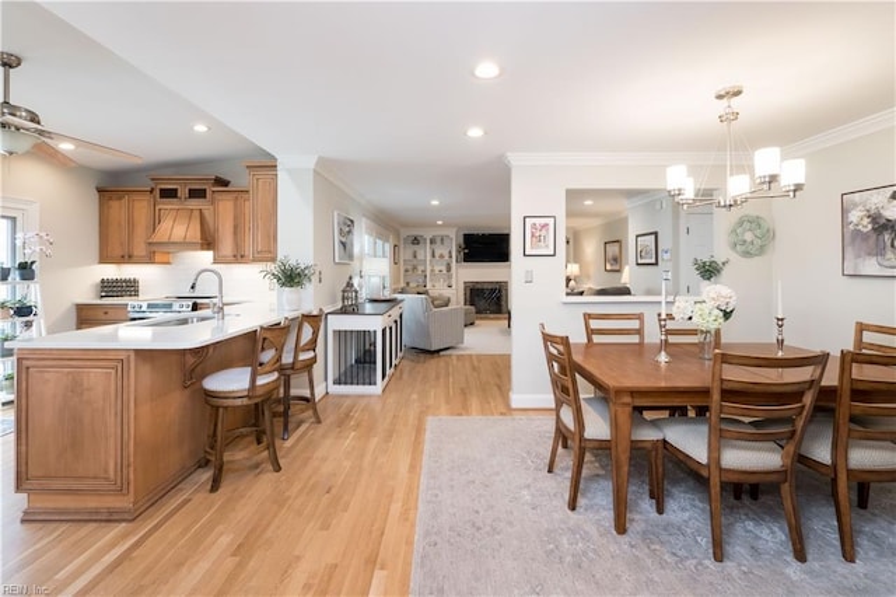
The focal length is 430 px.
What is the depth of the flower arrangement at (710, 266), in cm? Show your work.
Opposite edges: (692, 262), (728, 262)
True size ≈ 34.1 cm
Size in pixels = 728 - 692 = 36 px
Depth = focal length × true size / size in pixels = 430 × 34.1 / 36 = 407.3 cm
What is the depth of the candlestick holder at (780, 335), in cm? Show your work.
Opposite edges: (779, 316), (779, 355)
True size ≈ 23.2 cm
Size in pixels = 355 - 316 = 39 px
Depth = focal length × true size / size in pixels = 430 × 23.2 / 39 = 255.8 cm
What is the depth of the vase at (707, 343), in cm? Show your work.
Opposite edges: (707, 329), (705, 360)
True size ≈ 18.4 cm
Size in pixels = √((707 - 705)² + (360 - 329)²) = 31 px
Depth = focal length × true size / size in pixels = 430 × 18.4 / 31 = 255.2 cm
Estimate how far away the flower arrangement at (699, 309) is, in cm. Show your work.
Opposite edges: (672, 306), (736, 306)
True size ≈ 36.8 cm
Size in pixels = 736 - 672 = 64 px
Depth = focal length × true size / size in pixels = 430 × 36.8 / 64 = 247.2 cm
